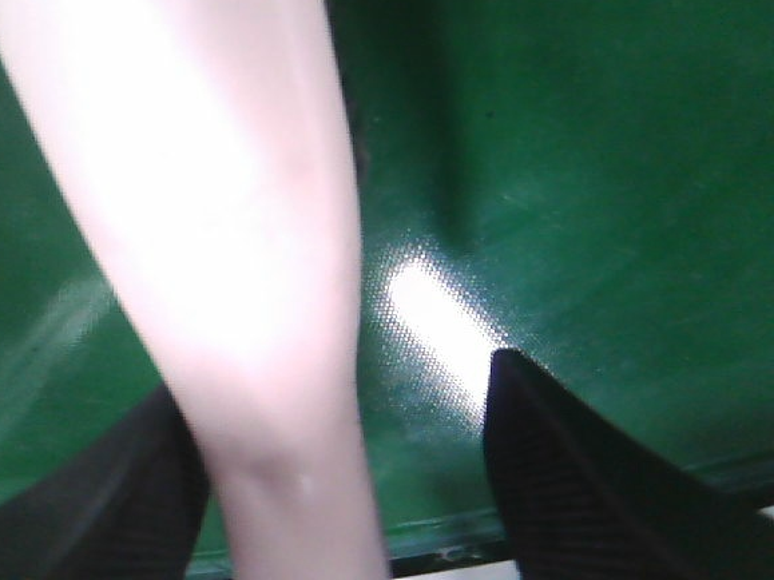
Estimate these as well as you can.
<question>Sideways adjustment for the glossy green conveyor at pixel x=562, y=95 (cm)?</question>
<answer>Approximately 4.5 centimeters right.</answer>
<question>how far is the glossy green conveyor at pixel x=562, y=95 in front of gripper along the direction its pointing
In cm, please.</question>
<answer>Approximately 3.7 centimeters.</answer>
